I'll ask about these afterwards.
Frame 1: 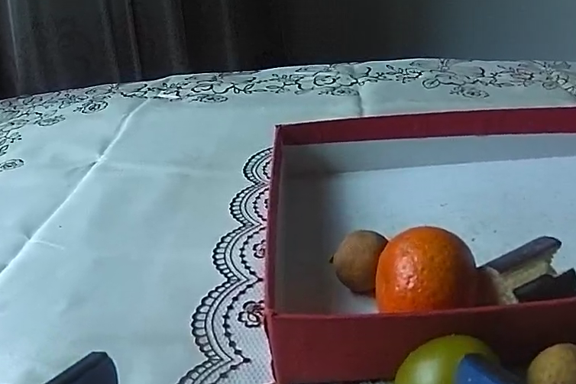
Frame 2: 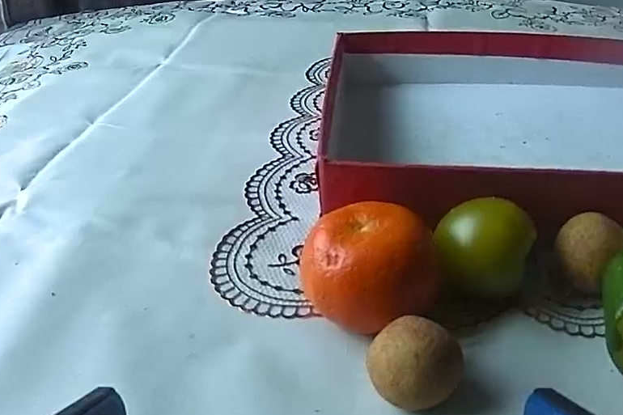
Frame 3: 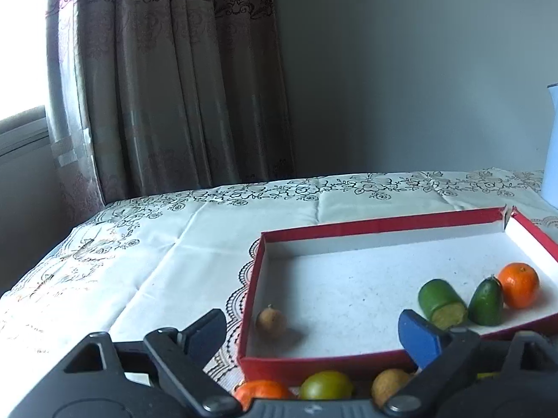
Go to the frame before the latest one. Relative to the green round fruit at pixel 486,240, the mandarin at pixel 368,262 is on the left in the image.
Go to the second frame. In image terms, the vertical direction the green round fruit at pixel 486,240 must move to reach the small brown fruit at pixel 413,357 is down.
